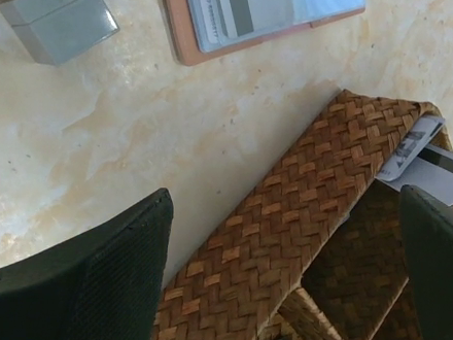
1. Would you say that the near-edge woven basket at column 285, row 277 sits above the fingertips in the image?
no
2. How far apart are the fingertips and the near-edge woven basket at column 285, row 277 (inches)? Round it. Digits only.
4
